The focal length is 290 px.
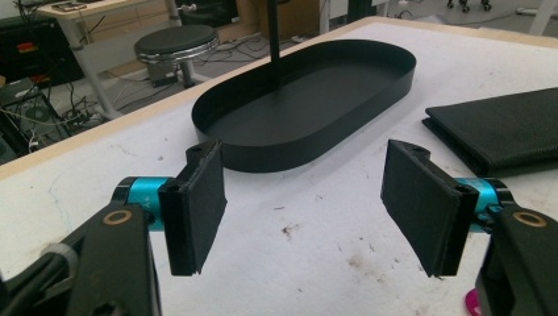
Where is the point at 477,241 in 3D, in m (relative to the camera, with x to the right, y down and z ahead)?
(0.129, 0.054, 0.184)

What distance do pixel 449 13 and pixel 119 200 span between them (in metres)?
3.512

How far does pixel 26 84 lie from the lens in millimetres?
1328

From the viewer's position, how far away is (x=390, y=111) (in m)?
0.316

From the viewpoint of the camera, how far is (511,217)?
66 millimetres

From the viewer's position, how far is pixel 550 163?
0.762 feet

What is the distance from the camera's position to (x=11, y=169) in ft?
0.986

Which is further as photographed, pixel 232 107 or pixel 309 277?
pixel 232 107

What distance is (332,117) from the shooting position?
1.042 ft

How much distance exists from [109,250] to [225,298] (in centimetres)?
13.2

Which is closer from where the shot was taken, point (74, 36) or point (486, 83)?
point (486, 83)

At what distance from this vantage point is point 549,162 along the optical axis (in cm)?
23.3

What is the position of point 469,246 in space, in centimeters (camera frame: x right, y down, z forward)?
(12.2, 5.7, 18.2)

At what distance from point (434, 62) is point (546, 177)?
9.57 inches

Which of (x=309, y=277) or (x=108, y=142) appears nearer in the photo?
(x=309, y=277)

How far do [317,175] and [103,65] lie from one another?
167.2 centimetres

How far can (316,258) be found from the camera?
7.30 inches
